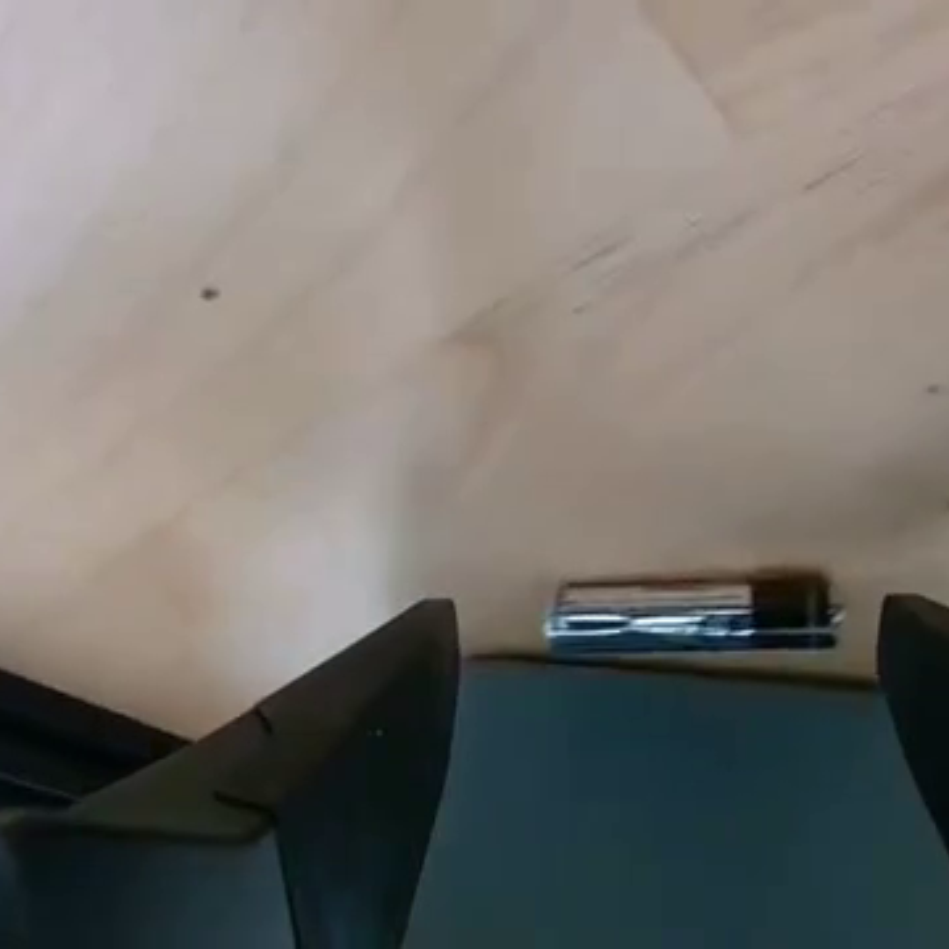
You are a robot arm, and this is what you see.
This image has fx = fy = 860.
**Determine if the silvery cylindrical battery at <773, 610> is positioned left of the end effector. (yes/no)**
No

